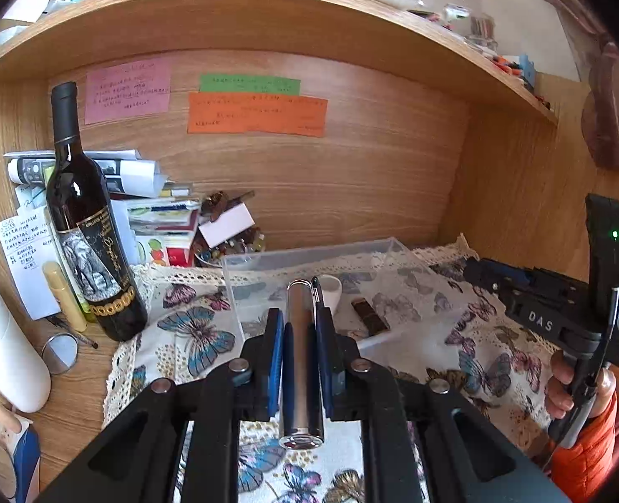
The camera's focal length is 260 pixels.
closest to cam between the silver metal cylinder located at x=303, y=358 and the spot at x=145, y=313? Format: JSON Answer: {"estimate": "silver metal cylinder located at x=303, y=358"}
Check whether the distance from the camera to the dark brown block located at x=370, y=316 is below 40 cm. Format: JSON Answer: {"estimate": true}
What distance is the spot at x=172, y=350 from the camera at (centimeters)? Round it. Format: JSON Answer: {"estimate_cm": 24}
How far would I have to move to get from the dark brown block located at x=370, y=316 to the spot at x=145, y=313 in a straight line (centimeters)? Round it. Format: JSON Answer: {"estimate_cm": 29}
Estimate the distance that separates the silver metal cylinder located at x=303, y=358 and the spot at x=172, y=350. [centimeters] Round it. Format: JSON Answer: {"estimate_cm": 22}
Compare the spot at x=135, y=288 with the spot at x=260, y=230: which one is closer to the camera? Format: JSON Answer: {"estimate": "spot at x=135, y=288"}
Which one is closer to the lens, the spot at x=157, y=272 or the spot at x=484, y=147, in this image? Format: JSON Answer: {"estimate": "spot at x=157, y=272"}
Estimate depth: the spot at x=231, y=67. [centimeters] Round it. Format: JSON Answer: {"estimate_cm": 28}
